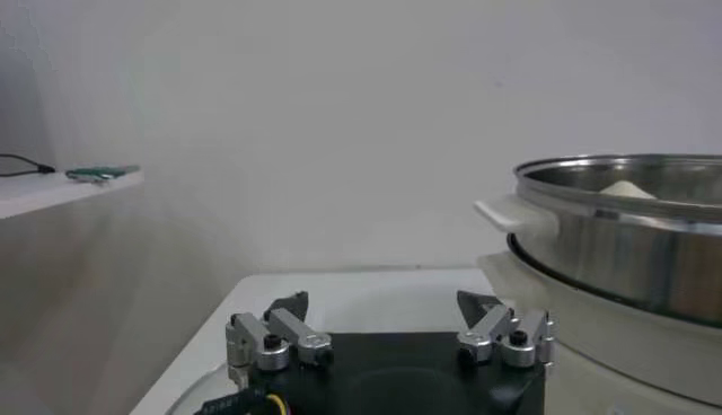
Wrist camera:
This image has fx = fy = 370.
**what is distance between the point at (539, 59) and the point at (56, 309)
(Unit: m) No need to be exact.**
1.02 m

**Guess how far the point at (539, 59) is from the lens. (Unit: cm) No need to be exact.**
60 cm

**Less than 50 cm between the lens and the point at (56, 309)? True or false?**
False

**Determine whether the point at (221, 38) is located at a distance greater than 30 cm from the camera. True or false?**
True

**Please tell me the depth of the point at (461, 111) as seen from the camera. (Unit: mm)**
625 mm

